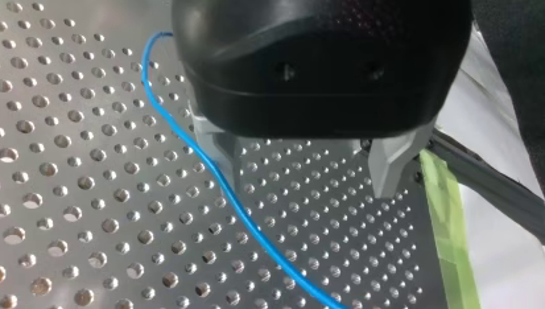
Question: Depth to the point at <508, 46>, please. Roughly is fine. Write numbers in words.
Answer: eight hundred forty-three millimetres

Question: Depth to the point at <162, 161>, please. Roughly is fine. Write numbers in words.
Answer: two hundred sixty-one millimetres

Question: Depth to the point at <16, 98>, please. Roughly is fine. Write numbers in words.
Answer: two hundred thirty-one millimetres

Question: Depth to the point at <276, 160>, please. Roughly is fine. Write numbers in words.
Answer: three hundred eighteen millimetres

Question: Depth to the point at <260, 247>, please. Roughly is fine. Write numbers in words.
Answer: two hundred sixty-nine millimetres

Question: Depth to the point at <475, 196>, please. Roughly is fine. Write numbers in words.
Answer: four hundred forty-nine millimetres

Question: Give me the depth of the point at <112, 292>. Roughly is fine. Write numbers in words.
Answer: two hundred six millimetres

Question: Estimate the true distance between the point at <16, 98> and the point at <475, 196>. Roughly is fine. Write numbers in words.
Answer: four hundred forty millimetres

